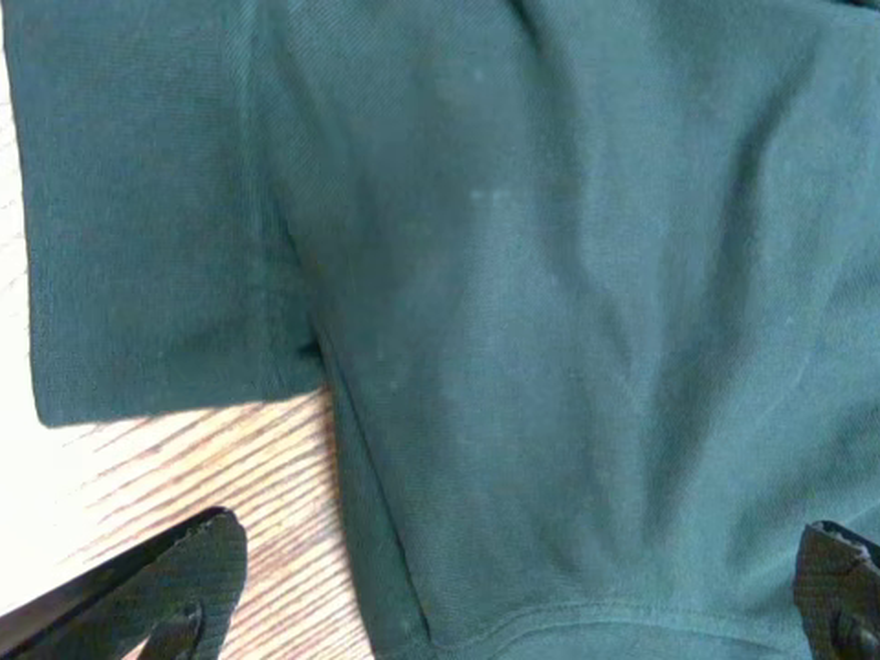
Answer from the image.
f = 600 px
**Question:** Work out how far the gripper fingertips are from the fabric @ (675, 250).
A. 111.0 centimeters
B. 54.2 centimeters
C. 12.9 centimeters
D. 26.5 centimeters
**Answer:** C. 12.9 centimeters

